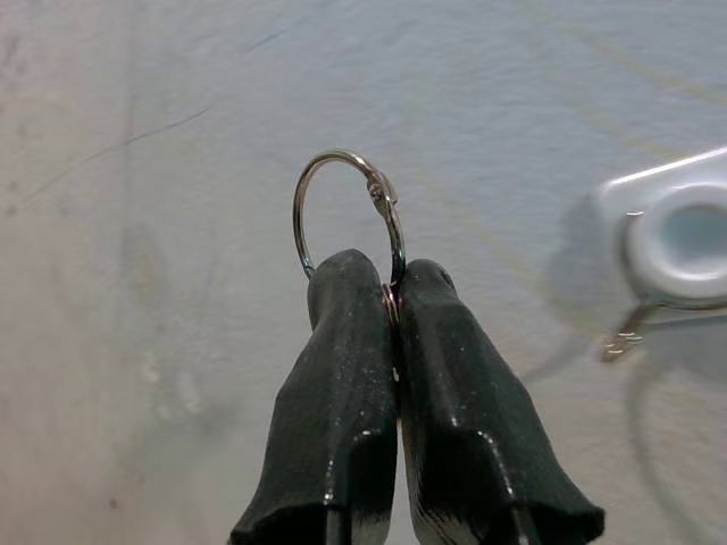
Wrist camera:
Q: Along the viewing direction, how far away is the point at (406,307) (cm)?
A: 8.2 cm.
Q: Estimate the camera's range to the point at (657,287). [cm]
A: It's roughly 11.5 cm from the lens.
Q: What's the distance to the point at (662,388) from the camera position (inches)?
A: 5.0 in, roughly.
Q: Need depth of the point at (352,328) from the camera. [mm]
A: Looks like 72 mm.
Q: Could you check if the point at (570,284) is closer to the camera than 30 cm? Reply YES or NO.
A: YES
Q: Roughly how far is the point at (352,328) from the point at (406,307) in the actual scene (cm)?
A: Looks like 1.4 cm.
